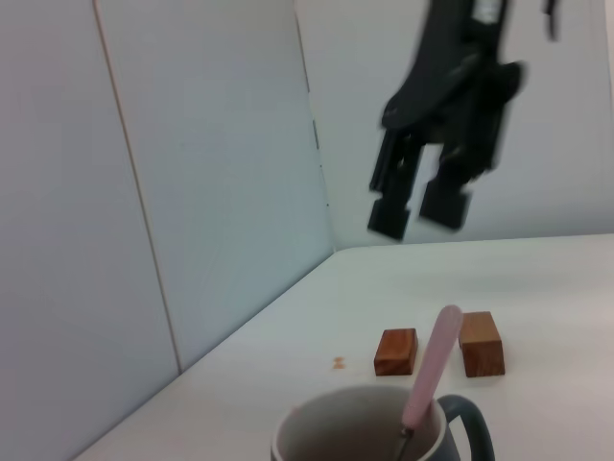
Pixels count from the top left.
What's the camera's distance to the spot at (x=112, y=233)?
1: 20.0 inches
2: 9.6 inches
1
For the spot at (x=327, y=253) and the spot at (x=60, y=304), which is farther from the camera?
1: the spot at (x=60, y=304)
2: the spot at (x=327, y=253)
2
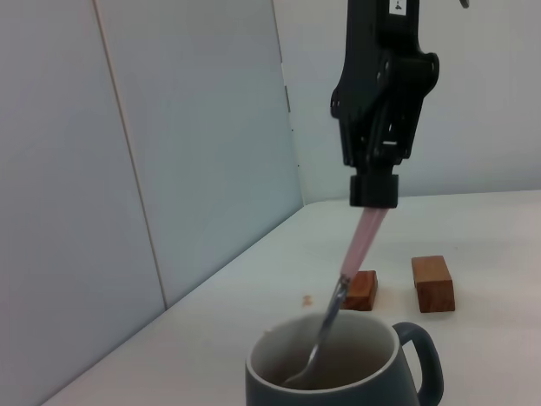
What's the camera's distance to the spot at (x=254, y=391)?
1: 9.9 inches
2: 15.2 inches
1
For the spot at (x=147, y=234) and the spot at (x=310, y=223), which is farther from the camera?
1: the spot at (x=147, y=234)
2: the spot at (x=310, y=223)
2
